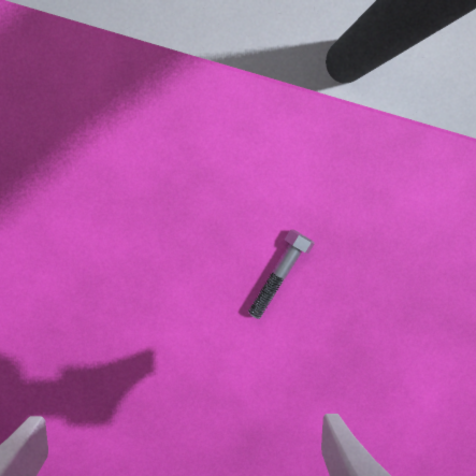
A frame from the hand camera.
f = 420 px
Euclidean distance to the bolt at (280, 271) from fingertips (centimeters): 11
